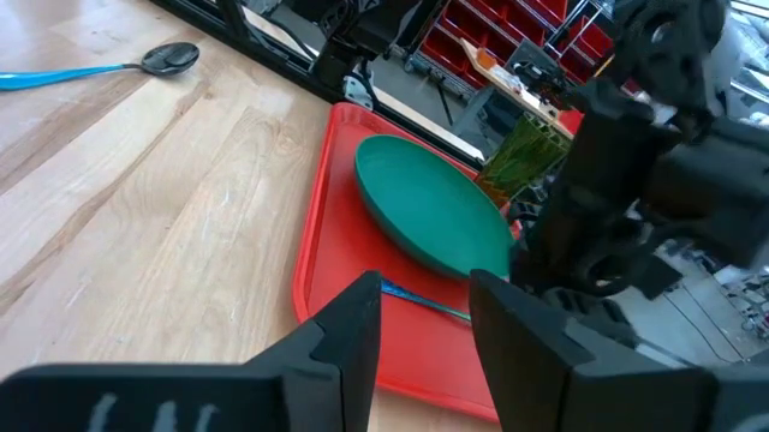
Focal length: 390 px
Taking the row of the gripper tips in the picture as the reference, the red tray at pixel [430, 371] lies below it.
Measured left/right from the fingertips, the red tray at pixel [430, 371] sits 27 millimetres right.
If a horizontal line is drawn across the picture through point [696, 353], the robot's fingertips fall above it.
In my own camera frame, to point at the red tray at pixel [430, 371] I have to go down.
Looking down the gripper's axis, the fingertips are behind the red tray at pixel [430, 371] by 173 millimetres.
